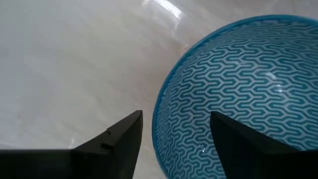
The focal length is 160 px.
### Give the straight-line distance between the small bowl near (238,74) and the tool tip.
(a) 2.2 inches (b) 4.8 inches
(a) 2.2 inches

